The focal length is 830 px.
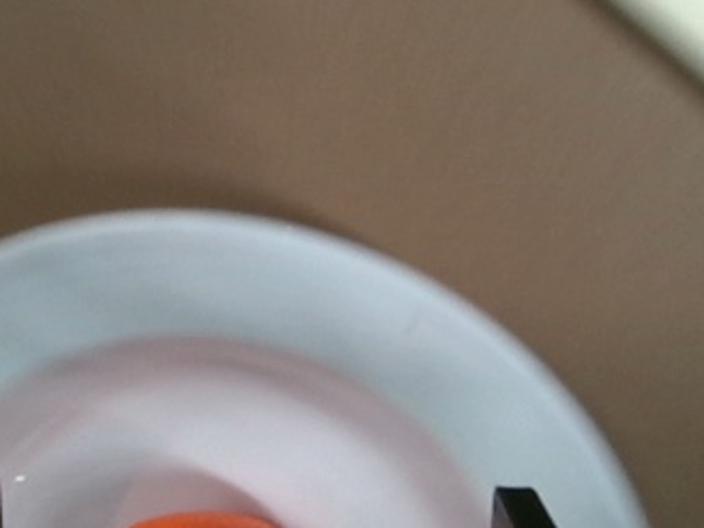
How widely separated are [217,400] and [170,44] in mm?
90

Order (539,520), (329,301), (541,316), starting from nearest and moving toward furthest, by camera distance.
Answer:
(539,520)
(329,301)
(541,316)

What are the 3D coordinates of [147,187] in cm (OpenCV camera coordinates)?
(-5.3, -2.0, 21.0)

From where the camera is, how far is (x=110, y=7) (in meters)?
0.20

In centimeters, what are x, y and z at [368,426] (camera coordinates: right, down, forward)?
(0.4, 4.0, 20.8)

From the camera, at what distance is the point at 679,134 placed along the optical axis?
0.20 m

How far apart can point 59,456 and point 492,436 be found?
110 mm

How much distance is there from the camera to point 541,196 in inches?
8.11

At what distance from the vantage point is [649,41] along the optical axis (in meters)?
0.19

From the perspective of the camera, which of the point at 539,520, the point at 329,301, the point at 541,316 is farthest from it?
the point at 541,316

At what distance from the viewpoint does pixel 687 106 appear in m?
0.20

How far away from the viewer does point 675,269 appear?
8.21 inches

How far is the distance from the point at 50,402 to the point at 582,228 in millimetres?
140

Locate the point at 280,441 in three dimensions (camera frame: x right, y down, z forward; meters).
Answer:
(-0.019, 0.045, 0.214)

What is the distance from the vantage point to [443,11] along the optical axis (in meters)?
0.20

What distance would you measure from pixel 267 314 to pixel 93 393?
0.05 m

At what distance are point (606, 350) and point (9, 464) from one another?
15.5 centimetres

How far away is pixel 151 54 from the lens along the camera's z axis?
0.661 feet

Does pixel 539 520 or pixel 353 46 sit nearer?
pixel 539 520

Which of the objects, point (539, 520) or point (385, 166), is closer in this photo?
point (539, 520)

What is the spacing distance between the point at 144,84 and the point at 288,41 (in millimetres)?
38

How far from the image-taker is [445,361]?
0.639 feet
